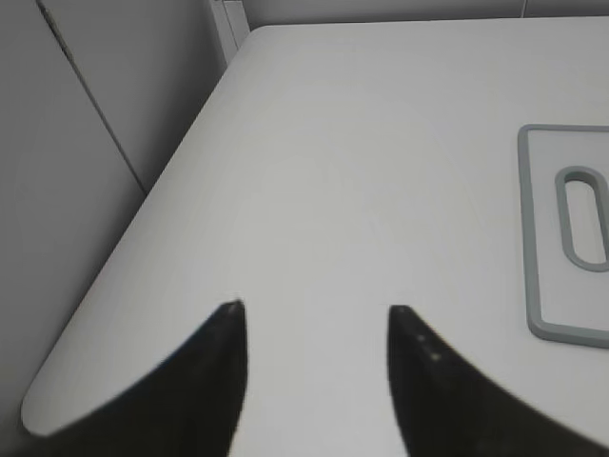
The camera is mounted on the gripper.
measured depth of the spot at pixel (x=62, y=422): 348 millimetres
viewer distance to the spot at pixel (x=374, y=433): 309 millimetres
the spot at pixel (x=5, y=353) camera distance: 347 millimetres
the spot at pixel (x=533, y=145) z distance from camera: 447 millimetres
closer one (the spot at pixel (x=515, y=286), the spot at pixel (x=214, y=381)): the spot at pixel (x=214, y=381)
